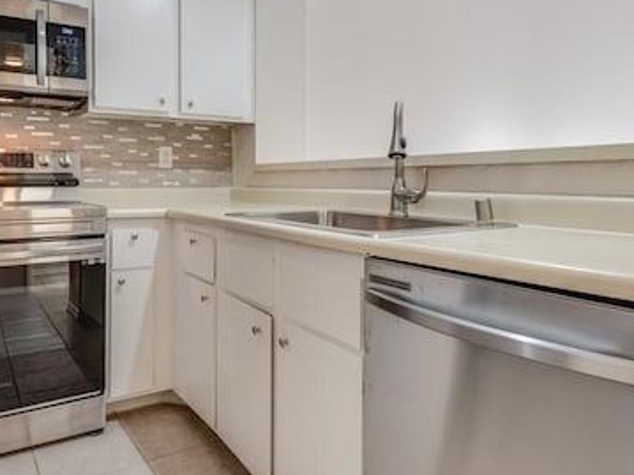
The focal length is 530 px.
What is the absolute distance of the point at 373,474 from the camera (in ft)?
4.06

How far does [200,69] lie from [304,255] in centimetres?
149

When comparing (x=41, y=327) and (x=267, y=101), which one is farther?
(x=267, y=101)

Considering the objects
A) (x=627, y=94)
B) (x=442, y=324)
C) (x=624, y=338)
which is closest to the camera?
(x=624, y=338)

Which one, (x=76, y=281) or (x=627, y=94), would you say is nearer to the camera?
(x=76, y=281)

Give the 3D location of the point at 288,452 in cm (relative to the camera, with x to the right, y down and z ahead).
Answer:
(-8, 59, 154)

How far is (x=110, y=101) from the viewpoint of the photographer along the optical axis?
2.27 metres

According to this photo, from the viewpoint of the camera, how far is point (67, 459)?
1.94 m

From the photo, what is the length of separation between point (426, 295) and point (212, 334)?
3.65 ft

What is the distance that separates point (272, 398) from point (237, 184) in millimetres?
1549

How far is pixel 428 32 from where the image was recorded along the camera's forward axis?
4.07 metres

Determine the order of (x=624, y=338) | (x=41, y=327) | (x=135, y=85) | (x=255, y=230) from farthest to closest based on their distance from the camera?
(x=135, y=85) > (x=41, y=327) > (x=255, y=230) > (x=624, y=338)

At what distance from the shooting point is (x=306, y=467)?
147 centimetres

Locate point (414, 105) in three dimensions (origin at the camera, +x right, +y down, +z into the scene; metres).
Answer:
(0.76, -1.06, 4.16)

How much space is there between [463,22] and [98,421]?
11.9 feet

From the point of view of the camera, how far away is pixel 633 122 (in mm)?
4387

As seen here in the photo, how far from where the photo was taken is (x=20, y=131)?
2.29 meters

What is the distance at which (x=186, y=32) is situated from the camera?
2.44m

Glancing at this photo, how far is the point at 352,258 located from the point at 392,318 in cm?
18

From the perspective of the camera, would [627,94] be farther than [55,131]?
Yes

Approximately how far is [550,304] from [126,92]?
2057mm

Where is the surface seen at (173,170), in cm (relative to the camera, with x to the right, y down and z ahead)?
(-77, -36, 276)

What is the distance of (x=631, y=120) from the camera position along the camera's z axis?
4.38 meters
